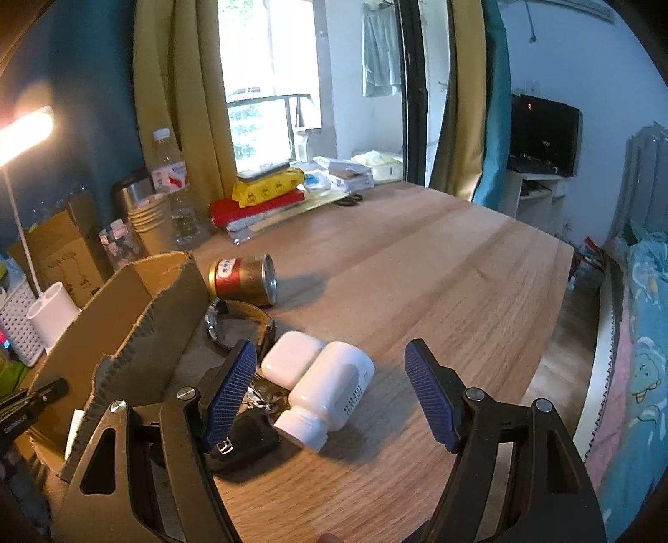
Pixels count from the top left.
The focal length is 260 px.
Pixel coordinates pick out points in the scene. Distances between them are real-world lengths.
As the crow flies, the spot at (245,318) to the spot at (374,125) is 250.2 cm.
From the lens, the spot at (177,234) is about 40.1 cm away.
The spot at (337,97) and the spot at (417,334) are 237.5 cm apart.
